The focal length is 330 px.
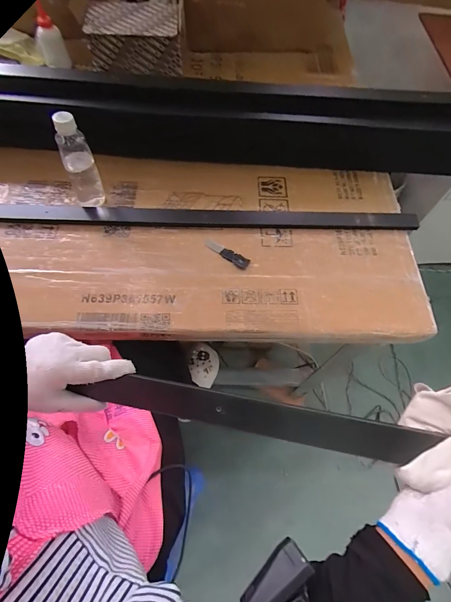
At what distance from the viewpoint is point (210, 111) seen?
62.8cm

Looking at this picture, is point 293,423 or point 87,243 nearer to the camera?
point 293,423

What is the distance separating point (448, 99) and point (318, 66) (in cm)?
34.3

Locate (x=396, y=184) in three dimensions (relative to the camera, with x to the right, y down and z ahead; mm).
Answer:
(625, -427, 1213)

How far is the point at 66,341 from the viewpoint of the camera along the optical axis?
37.7cm

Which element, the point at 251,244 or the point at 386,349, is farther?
the point at 386,349

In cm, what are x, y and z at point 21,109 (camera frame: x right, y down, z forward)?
(-38.9, -36.5, 63.1)

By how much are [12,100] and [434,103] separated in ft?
2.613

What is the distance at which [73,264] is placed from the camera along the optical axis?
0.592 m

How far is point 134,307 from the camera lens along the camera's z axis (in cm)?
57.1

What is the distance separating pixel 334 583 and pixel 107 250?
56.6cm

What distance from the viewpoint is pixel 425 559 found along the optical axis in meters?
0.279

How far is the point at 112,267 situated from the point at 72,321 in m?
0.118

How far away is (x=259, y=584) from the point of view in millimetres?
291

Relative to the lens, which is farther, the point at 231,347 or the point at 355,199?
the point at 231,347

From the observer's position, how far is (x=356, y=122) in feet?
2.157

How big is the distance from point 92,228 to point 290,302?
1.299ft

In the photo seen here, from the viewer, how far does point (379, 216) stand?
680 mm

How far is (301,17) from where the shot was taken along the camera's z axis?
2.561ft

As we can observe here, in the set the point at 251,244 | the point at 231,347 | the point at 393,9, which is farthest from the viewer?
the point at 231,347

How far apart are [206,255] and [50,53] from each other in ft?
1.957

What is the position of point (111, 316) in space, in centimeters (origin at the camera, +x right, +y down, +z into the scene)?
(-19.0, 2.6, 55.2)

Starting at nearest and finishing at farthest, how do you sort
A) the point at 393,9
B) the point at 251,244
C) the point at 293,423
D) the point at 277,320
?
the point at 293,423, the point at 277,320, the point at 251,244, the point at 393,9
